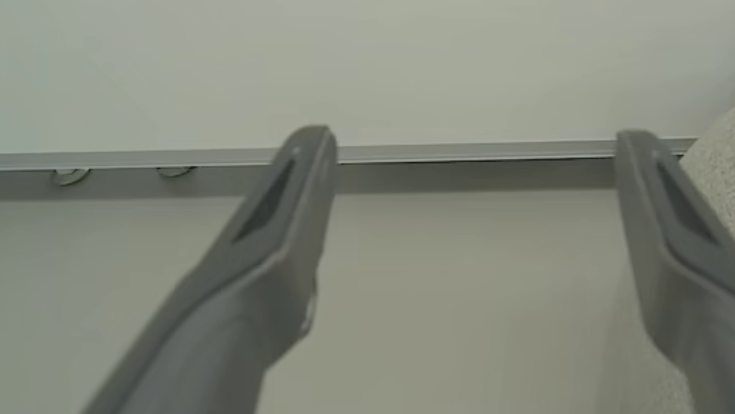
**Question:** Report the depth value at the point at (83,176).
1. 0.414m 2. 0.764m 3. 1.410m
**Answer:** 2. 0.764m

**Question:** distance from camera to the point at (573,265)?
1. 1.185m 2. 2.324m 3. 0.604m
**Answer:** 3. 0.604m

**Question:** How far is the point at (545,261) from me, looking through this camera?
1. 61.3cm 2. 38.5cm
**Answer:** 1. 61.3cm

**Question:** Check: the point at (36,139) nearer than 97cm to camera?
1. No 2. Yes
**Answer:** 2. Yes

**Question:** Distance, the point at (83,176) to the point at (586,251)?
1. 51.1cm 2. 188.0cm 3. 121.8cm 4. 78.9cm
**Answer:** 1. 51.1cm

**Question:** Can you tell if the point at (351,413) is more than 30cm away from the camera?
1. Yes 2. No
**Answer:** 1. Yes

